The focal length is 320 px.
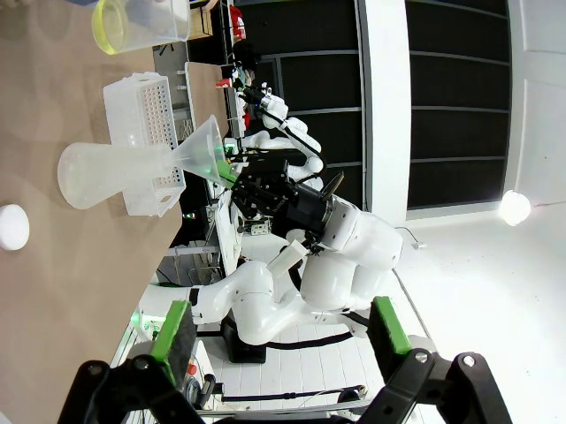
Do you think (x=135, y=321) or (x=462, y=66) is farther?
(x=462, y=66)

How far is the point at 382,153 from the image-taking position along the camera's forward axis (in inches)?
184.18

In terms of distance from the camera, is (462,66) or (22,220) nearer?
(22,220)

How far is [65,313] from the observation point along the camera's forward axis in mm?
363

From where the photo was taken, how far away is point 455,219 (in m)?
5.077

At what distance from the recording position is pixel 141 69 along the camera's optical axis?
0.694 meters

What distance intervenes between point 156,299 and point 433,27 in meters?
5.083

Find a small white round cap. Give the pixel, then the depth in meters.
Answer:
[11, 226], 0.264 meters

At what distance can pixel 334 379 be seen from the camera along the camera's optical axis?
274.0cm

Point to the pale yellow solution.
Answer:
(109,26)

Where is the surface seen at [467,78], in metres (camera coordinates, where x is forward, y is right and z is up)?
(4.186, 2.993, 2.243)

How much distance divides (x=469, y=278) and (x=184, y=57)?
16.192 ft

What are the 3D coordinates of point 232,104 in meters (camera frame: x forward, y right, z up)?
(3.208, -0.515, 1.193)

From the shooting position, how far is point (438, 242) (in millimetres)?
4553

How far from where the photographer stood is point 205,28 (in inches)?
67.58

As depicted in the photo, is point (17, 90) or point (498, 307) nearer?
point (17, 90)

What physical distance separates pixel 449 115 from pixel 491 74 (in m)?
1.138

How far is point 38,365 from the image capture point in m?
0.281

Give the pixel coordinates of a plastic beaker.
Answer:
[151, 19]

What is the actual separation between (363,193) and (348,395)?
4.246 metres
